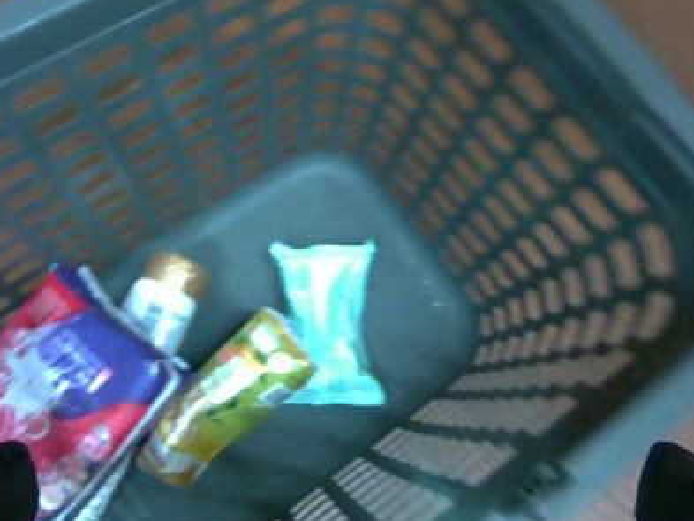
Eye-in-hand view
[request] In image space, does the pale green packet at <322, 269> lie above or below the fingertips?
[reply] above
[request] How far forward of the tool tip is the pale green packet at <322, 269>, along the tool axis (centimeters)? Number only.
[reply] 33.2
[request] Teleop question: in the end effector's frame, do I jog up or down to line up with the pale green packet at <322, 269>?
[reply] down
